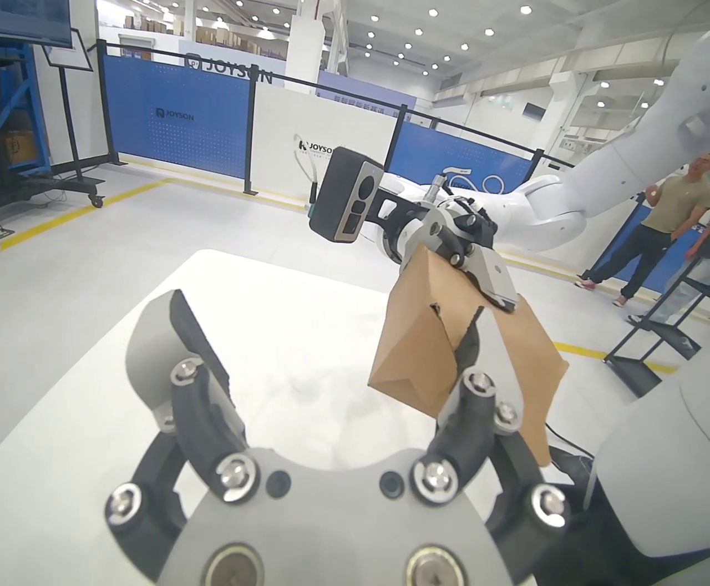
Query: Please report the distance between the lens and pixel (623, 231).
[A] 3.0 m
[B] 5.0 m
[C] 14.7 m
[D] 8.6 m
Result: A
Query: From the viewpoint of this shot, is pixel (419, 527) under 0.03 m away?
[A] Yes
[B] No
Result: B
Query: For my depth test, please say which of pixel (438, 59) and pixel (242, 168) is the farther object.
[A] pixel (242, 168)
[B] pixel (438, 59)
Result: B
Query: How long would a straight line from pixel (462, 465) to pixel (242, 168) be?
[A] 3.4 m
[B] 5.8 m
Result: A
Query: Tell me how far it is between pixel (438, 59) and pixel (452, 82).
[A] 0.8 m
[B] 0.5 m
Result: B
